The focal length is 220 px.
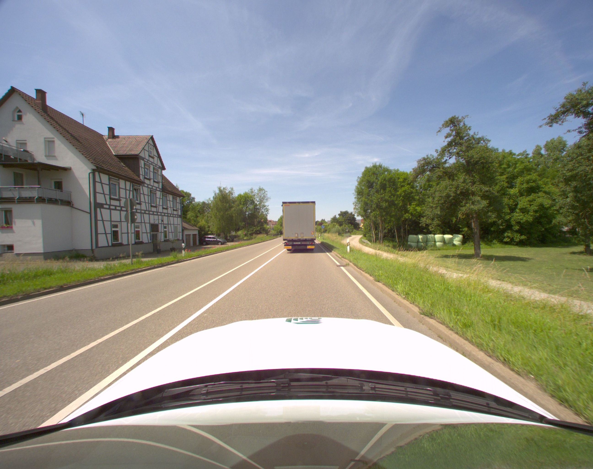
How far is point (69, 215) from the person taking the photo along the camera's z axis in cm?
1871

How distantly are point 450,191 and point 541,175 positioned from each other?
126 ft

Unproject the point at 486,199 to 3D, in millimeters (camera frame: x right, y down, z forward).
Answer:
(19873, -3535, 23739)

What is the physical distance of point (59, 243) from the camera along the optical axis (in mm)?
17831

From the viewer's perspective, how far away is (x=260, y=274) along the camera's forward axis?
27.7 feet

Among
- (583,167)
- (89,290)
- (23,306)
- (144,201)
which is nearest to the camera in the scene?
(23,306)

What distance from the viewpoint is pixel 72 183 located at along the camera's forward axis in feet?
61.9

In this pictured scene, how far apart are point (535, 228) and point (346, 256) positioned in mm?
43809

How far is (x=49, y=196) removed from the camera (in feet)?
56.3

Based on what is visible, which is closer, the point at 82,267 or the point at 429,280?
the point at 429,280

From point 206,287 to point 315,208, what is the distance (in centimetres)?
1137

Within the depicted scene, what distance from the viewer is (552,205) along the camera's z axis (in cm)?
1529

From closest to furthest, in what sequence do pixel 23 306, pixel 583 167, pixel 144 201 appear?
pixel 23 306
pixel 583 167
pixel 144 201

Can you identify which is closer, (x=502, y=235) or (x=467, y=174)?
(x=467, y=174)

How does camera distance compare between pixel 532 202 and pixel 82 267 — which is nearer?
pixel 82 267

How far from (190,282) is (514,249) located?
45657 mm

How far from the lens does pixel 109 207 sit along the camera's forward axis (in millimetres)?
20904

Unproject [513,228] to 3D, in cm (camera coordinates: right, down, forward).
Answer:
(3666, -83, 3827)

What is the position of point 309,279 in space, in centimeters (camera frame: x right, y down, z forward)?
(29, 152, 746)

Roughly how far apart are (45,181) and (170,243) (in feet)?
41.9

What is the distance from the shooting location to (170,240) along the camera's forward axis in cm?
2909

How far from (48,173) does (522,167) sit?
200 feet

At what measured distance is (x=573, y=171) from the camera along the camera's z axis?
1253 centimetres
